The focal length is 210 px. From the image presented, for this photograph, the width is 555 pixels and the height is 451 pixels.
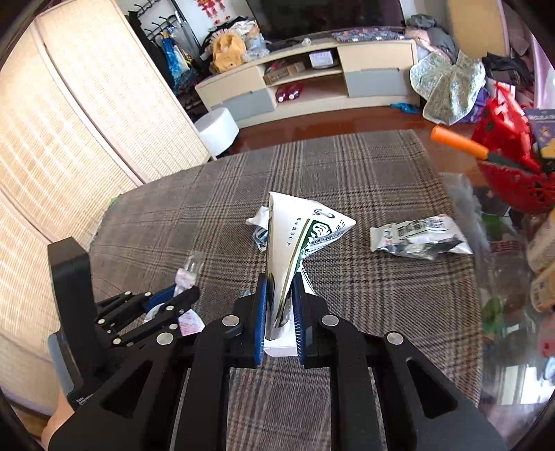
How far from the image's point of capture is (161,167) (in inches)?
35.21

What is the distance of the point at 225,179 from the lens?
0.43 meters

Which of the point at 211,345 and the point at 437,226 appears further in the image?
the point at 437,226

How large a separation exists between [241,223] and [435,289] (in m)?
0.29

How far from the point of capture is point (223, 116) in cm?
121.7

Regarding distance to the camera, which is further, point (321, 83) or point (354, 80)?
point (321, 83)

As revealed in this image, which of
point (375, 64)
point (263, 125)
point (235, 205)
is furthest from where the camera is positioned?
point (263, 125)

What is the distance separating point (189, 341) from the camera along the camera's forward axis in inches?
2.74

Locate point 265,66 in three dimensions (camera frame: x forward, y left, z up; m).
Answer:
(1.127, 0.077, 1.085)

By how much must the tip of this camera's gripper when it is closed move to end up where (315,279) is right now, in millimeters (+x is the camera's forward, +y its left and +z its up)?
(113, -43, -23)

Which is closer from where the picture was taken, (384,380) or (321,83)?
(384,380)

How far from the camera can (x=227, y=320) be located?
0.250 ft

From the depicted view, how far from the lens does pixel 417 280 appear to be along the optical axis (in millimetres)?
195

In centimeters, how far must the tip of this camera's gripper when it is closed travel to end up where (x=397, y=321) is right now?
14.6

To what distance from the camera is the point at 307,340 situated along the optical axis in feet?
0.22

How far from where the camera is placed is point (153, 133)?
82.9cm

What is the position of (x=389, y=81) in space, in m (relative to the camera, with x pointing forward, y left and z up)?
(0.943, -0.691, 0.902)

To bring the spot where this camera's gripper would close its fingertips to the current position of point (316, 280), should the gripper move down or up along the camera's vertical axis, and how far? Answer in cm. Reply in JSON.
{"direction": "down", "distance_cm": 2.4}

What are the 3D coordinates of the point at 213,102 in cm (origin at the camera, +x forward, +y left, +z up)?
(131.1, 45.8, 91.1)

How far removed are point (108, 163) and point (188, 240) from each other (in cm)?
66.6

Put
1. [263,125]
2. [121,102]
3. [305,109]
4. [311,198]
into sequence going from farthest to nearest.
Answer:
[263,125], [305,109], [121,102], [311,198]

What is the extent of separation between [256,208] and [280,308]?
25.1cm

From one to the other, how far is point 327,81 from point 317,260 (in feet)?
5.35

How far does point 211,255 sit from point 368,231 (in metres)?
0.23

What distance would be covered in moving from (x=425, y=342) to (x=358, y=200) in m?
0.20

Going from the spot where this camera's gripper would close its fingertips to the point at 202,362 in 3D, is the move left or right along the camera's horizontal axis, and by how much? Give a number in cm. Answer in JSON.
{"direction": "left", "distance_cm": 2.4}

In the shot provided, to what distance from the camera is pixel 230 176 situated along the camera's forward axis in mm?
425
